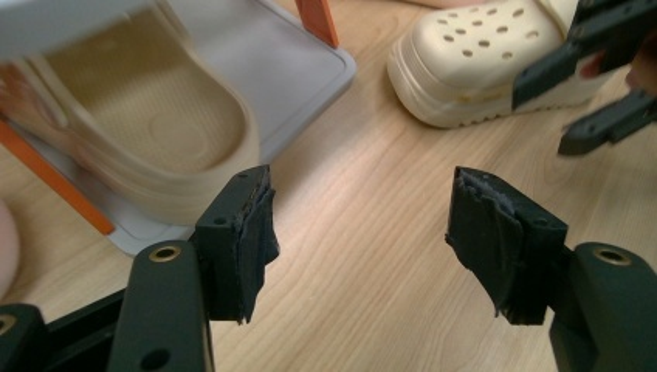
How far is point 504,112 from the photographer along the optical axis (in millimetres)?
324

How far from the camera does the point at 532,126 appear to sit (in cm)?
33.8

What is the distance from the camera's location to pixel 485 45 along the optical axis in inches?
10.78

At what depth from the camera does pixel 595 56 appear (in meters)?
0.196

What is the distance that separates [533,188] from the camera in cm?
30.1

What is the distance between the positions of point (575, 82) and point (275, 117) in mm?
294

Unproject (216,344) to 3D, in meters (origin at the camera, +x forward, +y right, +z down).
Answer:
(0.193, -0.065, 0.092)

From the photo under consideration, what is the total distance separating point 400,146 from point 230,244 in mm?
236

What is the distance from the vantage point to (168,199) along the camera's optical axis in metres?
0.177

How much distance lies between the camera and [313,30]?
0.308m

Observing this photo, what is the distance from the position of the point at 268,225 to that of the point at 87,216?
145mm

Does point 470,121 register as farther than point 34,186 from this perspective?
Yes

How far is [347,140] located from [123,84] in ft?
0.536

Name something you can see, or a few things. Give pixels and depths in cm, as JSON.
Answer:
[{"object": "beige slide", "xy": [146, 127], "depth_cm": 20.2}]

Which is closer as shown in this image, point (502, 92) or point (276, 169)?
point (276, 169)

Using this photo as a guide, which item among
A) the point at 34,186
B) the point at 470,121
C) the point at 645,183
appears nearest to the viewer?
the point at 34,186

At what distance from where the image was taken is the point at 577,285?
2.52 inches

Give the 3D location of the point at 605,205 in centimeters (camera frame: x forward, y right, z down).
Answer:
(31.1, 25.8, 1.8)
